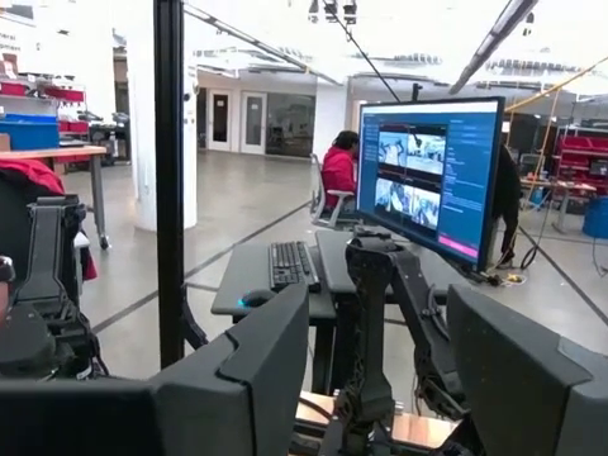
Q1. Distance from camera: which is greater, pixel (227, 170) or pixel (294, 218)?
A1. pixel (227, 170)

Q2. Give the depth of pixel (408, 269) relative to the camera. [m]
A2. 0.59 meters

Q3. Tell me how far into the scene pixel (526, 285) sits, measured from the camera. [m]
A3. 3.81 meters

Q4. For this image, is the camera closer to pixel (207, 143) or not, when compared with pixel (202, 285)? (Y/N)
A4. N

